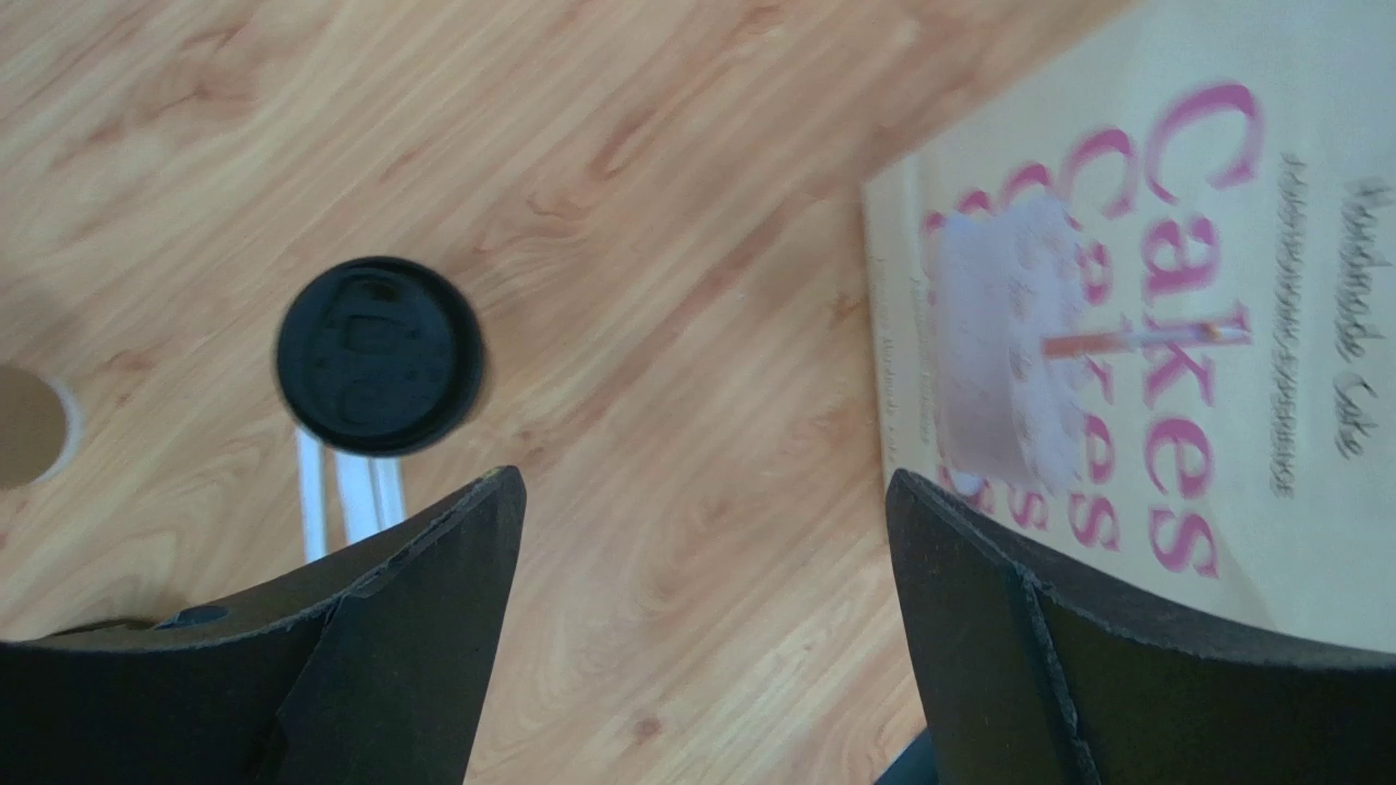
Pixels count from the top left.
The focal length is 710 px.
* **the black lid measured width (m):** 0.08
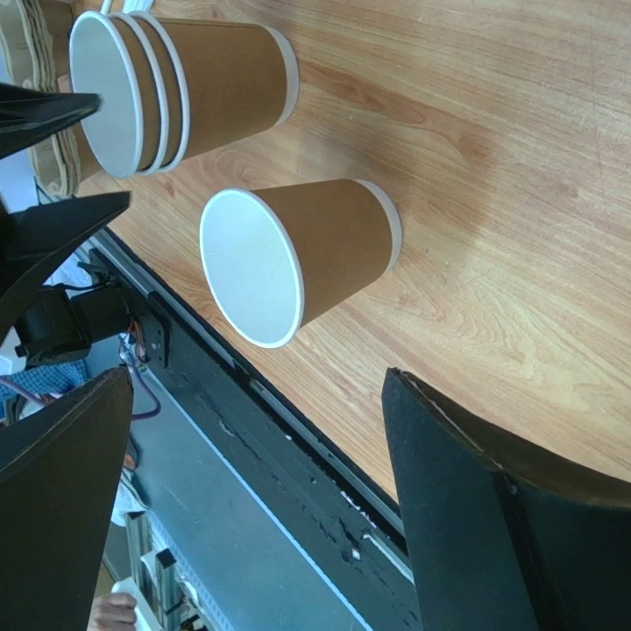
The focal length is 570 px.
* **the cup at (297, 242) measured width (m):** 0.07
